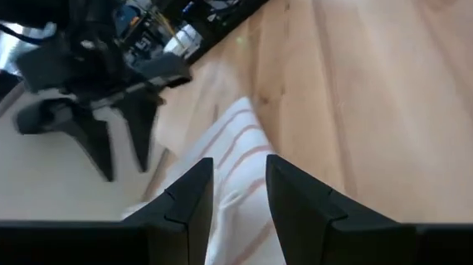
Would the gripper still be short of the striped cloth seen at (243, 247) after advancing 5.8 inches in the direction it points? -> No
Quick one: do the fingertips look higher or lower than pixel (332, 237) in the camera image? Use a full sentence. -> In the camera image, the fingertips appear higher than pixel (332, 237).
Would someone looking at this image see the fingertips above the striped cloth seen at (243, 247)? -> Yes.
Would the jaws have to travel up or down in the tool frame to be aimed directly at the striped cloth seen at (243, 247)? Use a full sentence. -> In the tool frame, pointing straight at the striped cloth seen at (243, 247) requires the gripper to move down.
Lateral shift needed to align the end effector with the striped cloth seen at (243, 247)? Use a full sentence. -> Laterally, the striped cloth seen at (243, 247) lies away from the gripper tips by 0.3 inches right.
